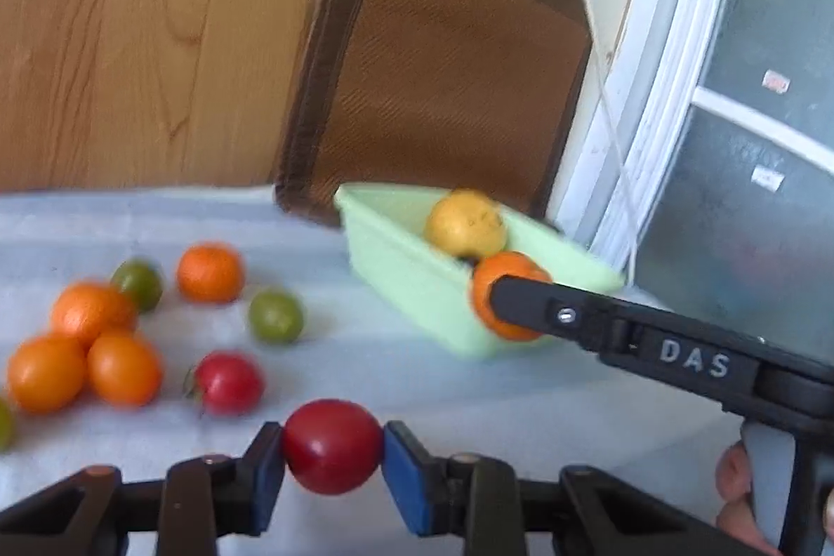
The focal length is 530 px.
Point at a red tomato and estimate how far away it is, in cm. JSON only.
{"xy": [333, 446], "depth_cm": 14.0}
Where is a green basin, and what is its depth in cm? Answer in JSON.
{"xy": [401, 266], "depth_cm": 31.1}
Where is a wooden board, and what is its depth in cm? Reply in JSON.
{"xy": [12, 5], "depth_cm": 30.1}
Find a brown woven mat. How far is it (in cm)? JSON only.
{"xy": [439, 69], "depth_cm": 48.3}
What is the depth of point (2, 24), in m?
0.306
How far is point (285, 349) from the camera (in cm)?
26.5
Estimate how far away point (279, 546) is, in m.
0.164
